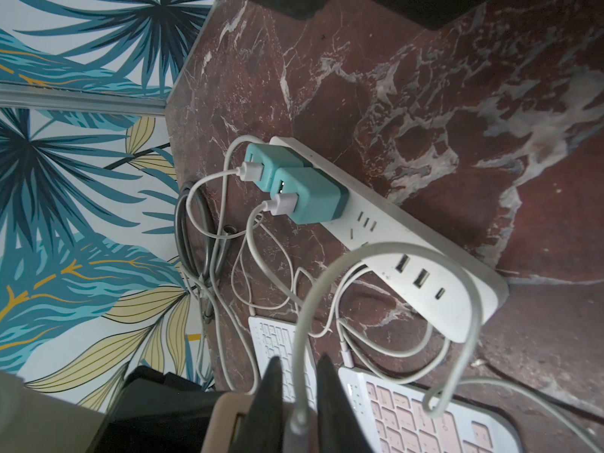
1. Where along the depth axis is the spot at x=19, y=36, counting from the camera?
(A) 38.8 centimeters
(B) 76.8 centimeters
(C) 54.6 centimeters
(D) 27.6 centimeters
A
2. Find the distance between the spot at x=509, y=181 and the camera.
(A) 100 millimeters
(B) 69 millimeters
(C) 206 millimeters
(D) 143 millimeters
D
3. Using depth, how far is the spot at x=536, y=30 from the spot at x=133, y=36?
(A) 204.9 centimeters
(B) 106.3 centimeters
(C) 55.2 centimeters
C
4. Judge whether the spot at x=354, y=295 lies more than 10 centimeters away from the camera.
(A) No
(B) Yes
B
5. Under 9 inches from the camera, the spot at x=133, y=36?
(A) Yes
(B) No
B
